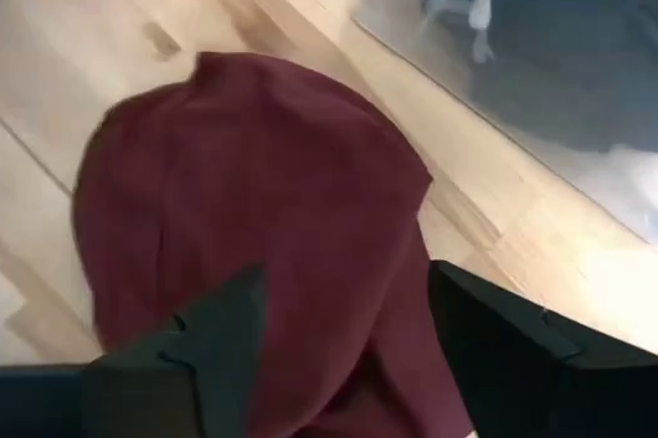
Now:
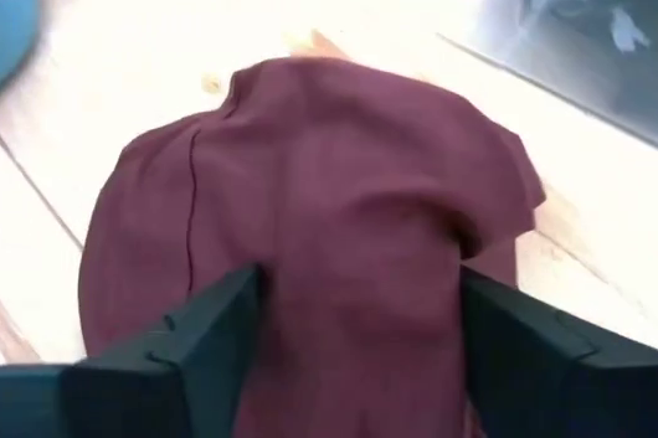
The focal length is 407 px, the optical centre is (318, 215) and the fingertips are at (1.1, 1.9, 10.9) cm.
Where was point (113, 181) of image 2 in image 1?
[100, 140]
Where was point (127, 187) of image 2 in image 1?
[113, 148]
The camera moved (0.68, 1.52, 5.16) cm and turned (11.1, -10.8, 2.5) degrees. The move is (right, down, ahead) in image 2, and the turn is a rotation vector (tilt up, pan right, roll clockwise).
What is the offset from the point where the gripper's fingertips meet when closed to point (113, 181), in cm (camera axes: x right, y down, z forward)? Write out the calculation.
Match in image 1: (100, 140)
Lens distortion: small
With the camera's turn undone = (100, 140) rotated by (-11.1, 10.8, -2.5) degrees = (192, 230)
Parallax in x = 192 - 113 = 79 px
Pixels from centre = 192 - 318 = -126 px
Depth = (focal length * move right - pixels from centre * move ahead) / parallax = (407 * 0.68 - (-126) * 5.16) / 79 = (276.76 - (-650.16)) / 79 = 926.92 / 79 = 11.7 cm
Right of the camera = (x - centre x) * depth / focal length = (113 - 318) * 11.7 / 407 = -5.9 cm
Down from the camera = (y - centre y) * depth / focal length = (181 - 215) * 11.7 / 407 = -1.0 cm
From the fingertips = (right, down, depth) - fingertips = (-5.9, -1.0, 11.7) - (1.1, 1.9, 10.9) = (-7.0, -2.9, 0.8) cm
Between the fingers? no
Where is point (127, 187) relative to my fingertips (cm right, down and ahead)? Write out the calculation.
Match in image 1: (113, 148)
Lens distortion: small
With the camera's turn undone = (113, 148) rotated by (-11.1, 10.8, -2.5) degrees = (203, 236)
Parallax in x = 203 - 127 = 76 px
Pixels from centre = 203 - 318 = -115 px
Depth = (focal length * move right - pixels from centre * move ahead) / parallax = (407 * 0.68 - (-115) * 5.16) / 76 = (276.76 - (-593.4)) / 76 = 870.16 / 76 = 11.4 cm
Right of the camera = (x - centre x) * depth / focal length = (127 - 318) * 11.4 / 407 = -5.3 cm
Down from the camera = (y - centre y) * depth / focal length = (187 - 215) * 11.4 / 407 = -0.8 cm
From the fingertips = (right, down, depth) - fingertips = (-5.3, -0.8, 11.4) - (1.1, 1.9, 10.9) = (-6.4, -2.7, 0.5) cm
Between the fingers? no
